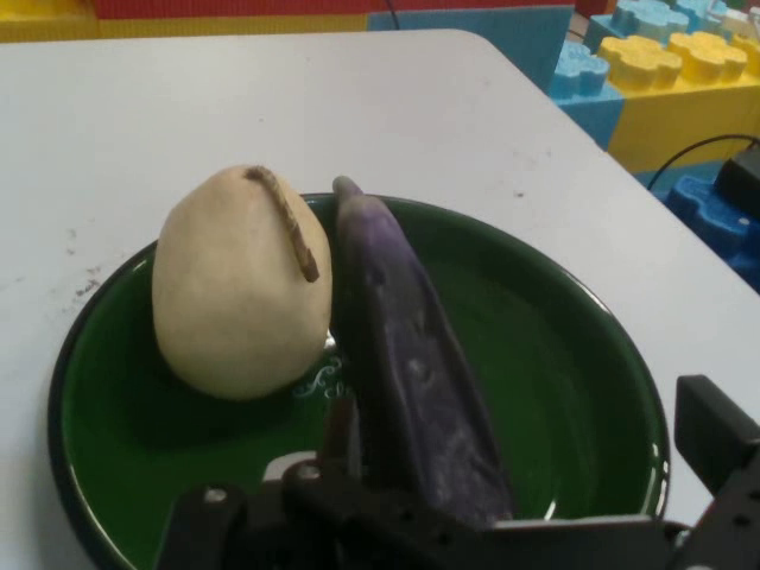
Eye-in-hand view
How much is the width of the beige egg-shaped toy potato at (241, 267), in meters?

0.063 m

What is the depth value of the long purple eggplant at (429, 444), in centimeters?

23.8 cm

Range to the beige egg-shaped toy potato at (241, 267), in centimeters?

24.1 cm

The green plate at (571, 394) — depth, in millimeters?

301 mm

